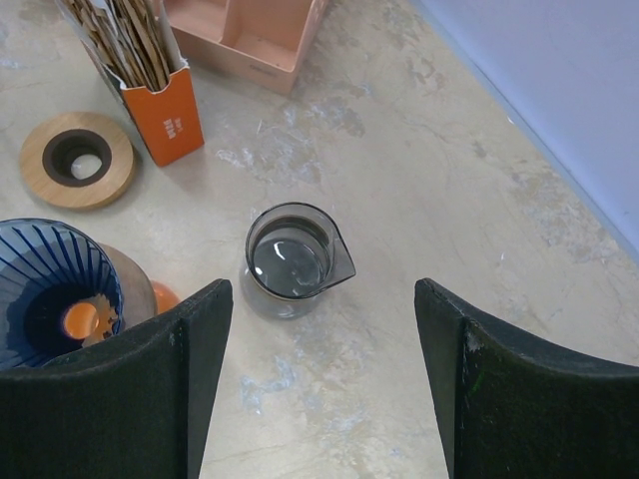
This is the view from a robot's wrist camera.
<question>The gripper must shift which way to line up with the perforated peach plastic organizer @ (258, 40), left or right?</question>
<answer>For the perforated peach plastic organizer @ (258, 40), it's left.</answer>
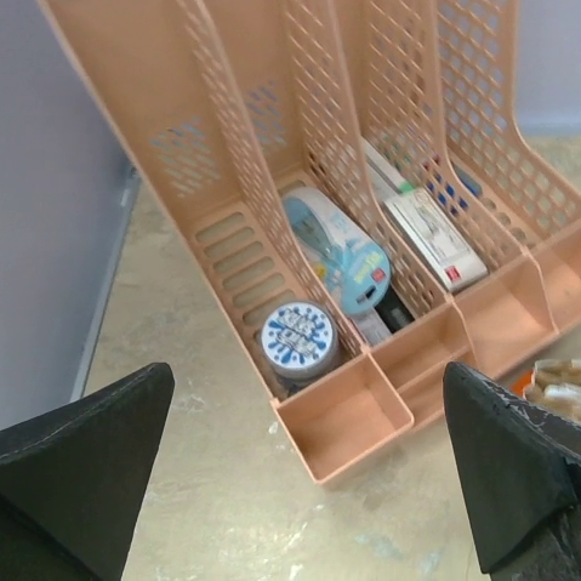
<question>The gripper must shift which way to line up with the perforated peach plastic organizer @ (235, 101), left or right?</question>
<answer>For the perforated peach plastic organizer @ (235, 101), it's left.</answer>
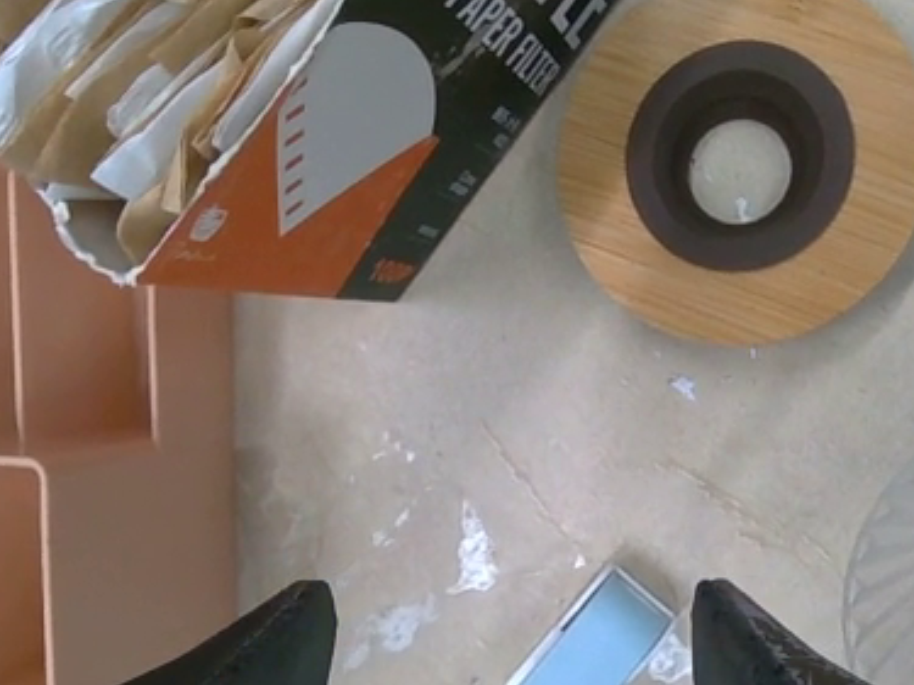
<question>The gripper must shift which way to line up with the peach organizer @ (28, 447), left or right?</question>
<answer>For the peach organizer @ (28, 447), it's left.</answer>
